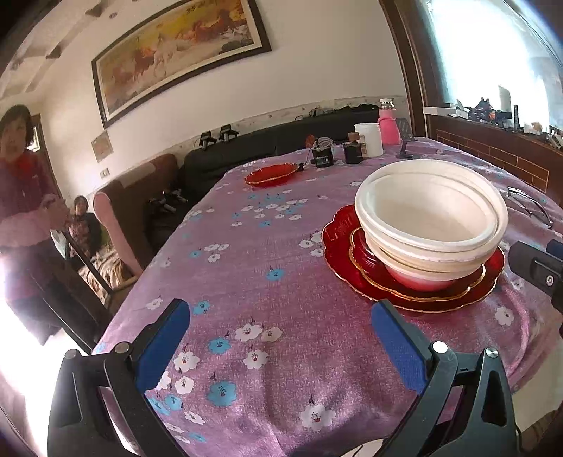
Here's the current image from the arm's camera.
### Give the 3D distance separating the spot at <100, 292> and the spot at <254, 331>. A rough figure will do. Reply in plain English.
In the real scene, the spot at <100, 292> and the spot at <254, 331> are separated by 1.7m, point to point.

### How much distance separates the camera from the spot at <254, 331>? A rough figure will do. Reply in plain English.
Relative to the camera, the spot at <254, 331> sits at a depth of 0.2m.

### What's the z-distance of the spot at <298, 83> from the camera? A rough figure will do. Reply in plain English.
The photo places the spot at <298, 83> at a depth of 1.5m.

